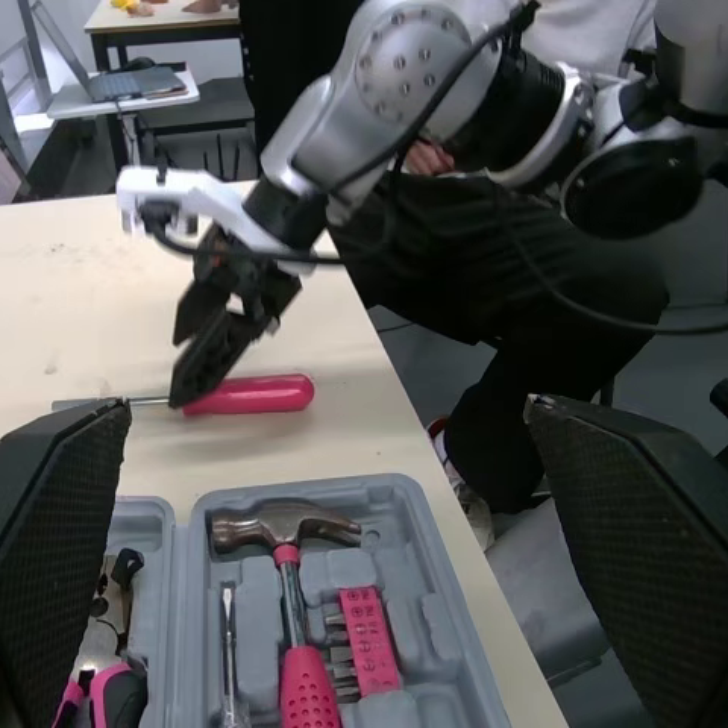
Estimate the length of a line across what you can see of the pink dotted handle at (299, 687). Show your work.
Actual size: about 1.9 cm
Edges: (282, 687), (331, 687)
Size in the image = 331 - 282 = 49 px
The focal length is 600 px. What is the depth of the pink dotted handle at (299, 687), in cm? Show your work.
Distance from the camera = focal length * actual size / size in the image = 600 * 1.9 / 49 = 23.3 cm
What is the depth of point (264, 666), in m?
0.245
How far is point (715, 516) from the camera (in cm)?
6.1
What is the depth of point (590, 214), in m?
0.327
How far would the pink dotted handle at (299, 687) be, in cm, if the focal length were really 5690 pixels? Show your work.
Distance from the camera = focal length * actual size / size in the image = 5690 * 1.9 / 49 = 220.6 cm
